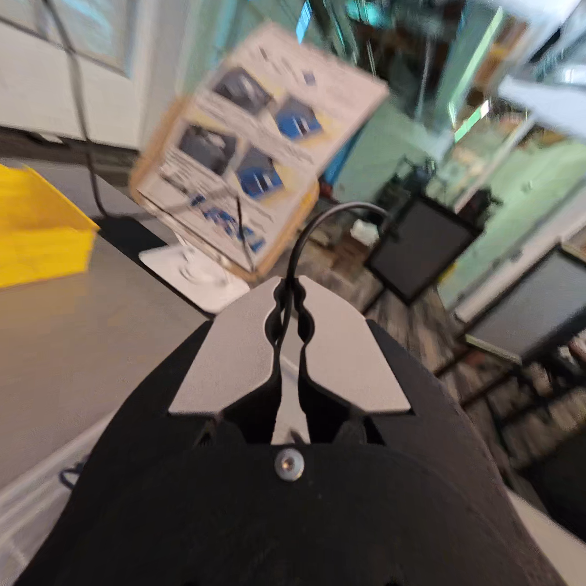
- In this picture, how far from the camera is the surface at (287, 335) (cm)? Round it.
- 58 centimeters
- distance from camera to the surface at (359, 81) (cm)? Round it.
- 46 centimeters
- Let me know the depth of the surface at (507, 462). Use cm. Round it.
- 168 centimeters
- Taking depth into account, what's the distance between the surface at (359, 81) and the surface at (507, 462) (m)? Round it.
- 2.40 meters
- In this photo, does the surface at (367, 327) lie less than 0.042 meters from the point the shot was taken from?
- no
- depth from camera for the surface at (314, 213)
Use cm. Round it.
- 497 centimeters
